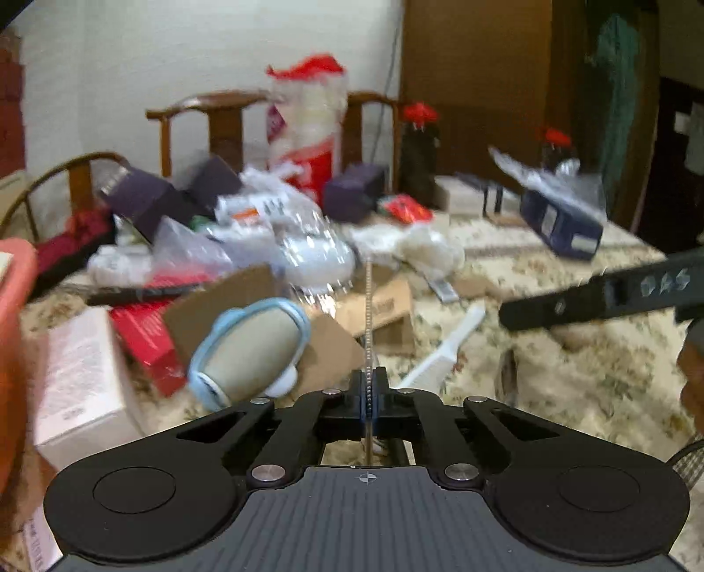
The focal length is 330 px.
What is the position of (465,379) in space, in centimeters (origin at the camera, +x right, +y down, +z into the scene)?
(6.8, 5.6, 21.4)

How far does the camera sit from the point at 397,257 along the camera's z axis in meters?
0.330

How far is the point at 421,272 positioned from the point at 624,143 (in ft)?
4.062

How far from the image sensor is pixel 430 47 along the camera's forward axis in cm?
100.4

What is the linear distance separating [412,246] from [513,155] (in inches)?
29.71

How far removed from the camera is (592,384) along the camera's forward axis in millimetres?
206

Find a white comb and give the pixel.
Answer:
[435, 365]

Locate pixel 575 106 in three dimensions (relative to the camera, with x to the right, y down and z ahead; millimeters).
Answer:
(611, -558, 692)

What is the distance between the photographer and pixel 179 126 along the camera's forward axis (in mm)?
1001

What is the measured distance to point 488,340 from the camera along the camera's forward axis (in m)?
0.249

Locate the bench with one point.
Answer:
[572,387]

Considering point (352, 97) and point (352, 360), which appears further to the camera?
point (352, 97)

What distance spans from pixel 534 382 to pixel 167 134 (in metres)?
1.024

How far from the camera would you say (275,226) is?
0.986ft

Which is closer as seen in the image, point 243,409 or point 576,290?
point 243,409

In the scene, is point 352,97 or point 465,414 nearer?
point 465,414

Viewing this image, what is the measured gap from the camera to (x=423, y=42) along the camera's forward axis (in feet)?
3.345

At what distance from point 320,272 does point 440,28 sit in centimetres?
122.4

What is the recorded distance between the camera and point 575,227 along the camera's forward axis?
0.356m
